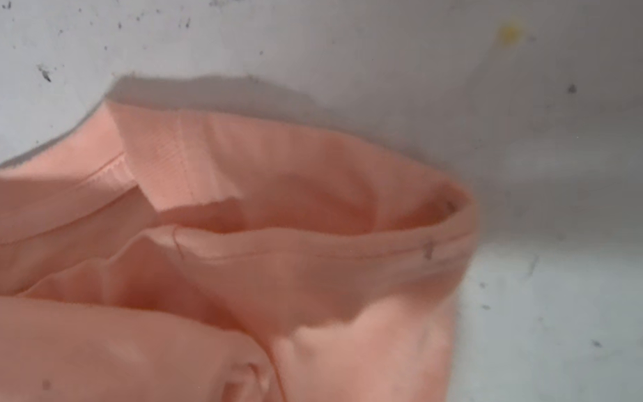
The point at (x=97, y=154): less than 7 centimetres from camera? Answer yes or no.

No.

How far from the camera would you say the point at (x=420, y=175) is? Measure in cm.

Roughly 11.8 centimetres.

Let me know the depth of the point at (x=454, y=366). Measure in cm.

Roughly 13.4 centimetres.

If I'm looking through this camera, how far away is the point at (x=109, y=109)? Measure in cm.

Roughly 12.9 centimetres.

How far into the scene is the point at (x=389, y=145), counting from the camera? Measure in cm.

Roughly 12.1 centimetres.

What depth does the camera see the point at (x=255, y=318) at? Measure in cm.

Roughly 11.9 centimetres.

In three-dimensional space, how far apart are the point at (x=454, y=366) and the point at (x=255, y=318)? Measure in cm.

Roughly 5.1 centimetres.

